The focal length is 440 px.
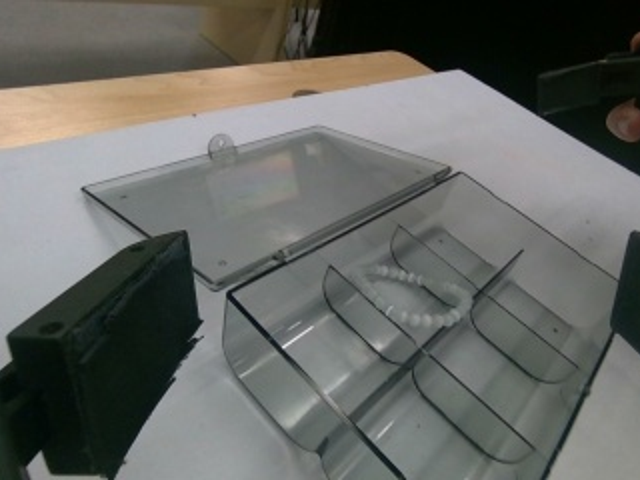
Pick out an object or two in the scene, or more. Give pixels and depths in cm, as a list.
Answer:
- box (265, 351): 15.9 cm

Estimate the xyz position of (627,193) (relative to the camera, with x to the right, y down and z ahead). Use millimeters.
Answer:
(317, -49, 419)

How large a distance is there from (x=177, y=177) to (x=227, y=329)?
0.135 meters

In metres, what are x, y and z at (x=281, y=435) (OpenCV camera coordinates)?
(-0.015, 0.079, 0.177)

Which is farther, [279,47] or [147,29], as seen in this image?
[147,29]

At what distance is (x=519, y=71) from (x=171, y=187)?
913 mm

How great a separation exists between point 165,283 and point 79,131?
29.6 cm

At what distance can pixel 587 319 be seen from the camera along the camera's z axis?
0.823 ft

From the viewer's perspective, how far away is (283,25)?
1723mm

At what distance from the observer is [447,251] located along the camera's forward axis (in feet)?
0.940

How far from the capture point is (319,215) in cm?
28.1

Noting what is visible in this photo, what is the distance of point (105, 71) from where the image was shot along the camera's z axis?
166.0 cm

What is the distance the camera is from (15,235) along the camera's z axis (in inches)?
8.63

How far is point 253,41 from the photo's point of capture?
1.867 m

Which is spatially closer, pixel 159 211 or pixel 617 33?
pixel 159 211

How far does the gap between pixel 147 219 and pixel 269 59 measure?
174.9 cm

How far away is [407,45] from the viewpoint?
1.184m
